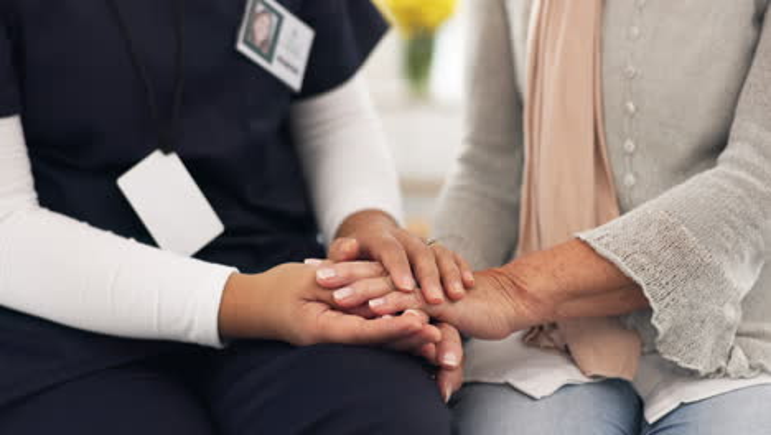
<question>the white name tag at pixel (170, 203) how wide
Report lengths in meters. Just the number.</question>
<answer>0.06</answer>
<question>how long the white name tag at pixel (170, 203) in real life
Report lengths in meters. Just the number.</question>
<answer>0.09</answer>
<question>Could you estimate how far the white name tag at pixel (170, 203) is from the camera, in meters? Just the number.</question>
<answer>1.25</answer>
